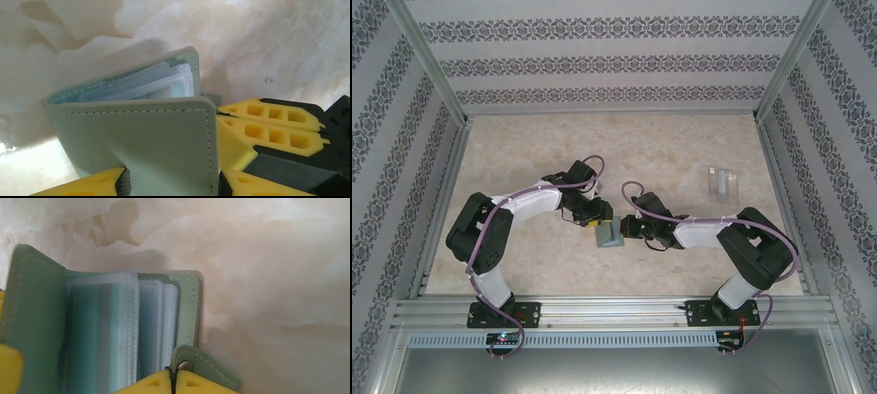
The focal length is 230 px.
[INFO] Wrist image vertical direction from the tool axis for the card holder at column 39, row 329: up
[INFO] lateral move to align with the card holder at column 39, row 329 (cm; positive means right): -5.8
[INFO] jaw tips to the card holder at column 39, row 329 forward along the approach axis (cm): 1.3
